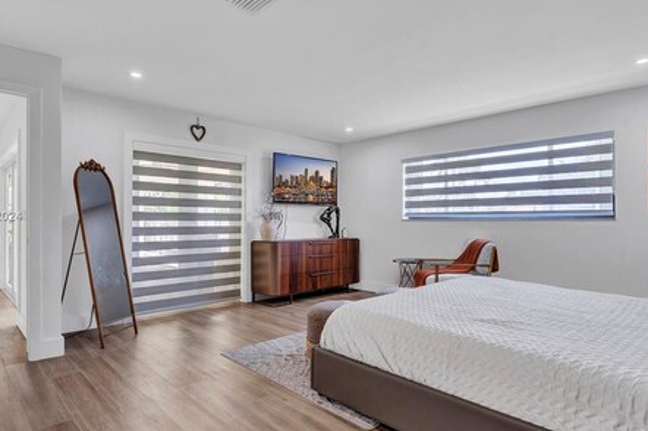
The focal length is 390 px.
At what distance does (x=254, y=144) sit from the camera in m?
5.40

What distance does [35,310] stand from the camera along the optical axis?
293 cm

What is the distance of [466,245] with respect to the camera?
4.87 m

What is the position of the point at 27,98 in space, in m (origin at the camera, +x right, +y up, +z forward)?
(-2.33, 0.91, 2.90)

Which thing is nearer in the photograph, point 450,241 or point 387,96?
point 387,96

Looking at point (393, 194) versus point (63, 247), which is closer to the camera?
point (63, 247)

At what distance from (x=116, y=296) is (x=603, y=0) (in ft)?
14.7

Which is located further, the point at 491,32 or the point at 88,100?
the point at 88,100

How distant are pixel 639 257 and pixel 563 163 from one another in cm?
118

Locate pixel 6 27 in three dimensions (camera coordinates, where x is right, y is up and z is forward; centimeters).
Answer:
(-217, 128, 252)

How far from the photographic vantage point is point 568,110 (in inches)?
172

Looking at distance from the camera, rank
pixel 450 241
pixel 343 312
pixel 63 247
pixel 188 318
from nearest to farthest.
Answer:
pixel 343 312, pixel 63 247, pixel 188 318, pixel 450 241

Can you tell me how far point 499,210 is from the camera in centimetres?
489

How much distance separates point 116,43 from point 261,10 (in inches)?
48.5

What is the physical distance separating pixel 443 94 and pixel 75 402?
4089 millimetres

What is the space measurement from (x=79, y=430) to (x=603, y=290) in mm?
4696

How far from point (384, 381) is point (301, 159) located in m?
4.28

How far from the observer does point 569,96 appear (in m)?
4.20

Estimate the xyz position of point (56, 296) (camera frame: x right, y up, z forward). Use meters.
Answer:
(-2.18, -0.66, 3.01)

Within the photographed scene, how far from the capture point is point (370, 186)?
6216 mm

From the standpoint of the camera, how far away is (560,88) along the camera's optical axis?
3956 mm

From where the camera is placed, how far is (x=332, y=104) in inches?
174

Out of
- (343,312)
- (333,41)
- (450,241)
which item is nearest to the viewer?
(343,312)
